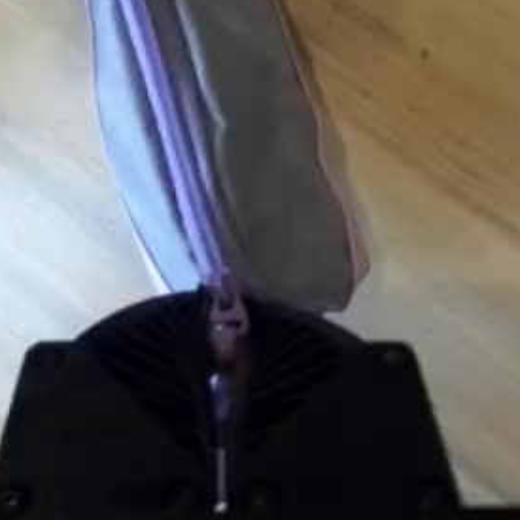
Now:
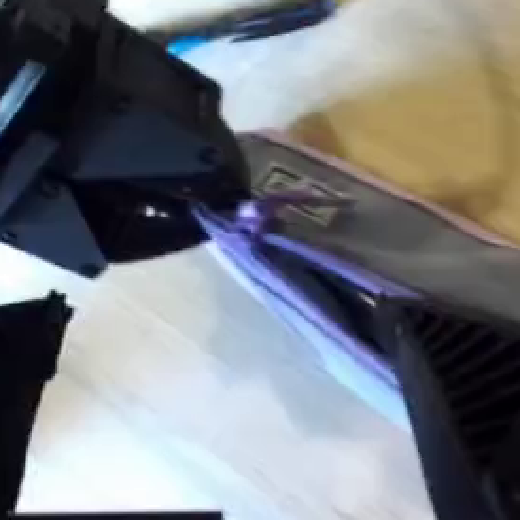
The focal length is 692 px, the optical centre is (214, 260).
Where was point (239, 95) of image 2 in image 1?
out of view
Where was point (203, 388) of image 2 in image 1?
[40, 70]
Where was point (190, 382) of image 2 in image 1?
[26, 64]
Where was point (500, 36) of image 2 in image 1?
out of view
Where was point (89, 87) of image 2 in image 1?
out of view
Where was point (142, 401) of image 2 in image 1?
out of view
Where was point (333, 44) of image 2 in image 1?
out of view
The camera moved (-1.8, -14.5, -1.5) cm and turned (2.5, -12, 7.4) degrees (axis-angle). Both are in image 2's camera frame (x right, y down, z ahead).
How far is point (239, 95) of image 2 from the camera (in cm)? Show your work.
Same point in image 1: out of view, so can't triangulate
Estimated depth ≈ 37.5 cm
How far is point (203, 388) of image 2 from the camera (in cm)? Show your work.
Same point in image 1: (40, 70)
Lens distortion: small
Without the rotation = (40, 70) rotated by (-2.5, 12, -7.4) degrees = (169, 121)
Parallax in y = 121 − 388 = -267 px
Pixels from centre = 121 − 260 = -139 px
Depth = (focal length × move down − pixels from centre × move ahead) ÷ parallax = (692 × (-14.5) − (-139) × (-1.5)) ÷ (-267) = (-10034 − 208.5) ÷ (-267) = -10242.5 ÷ (-267) = 38.4 cm
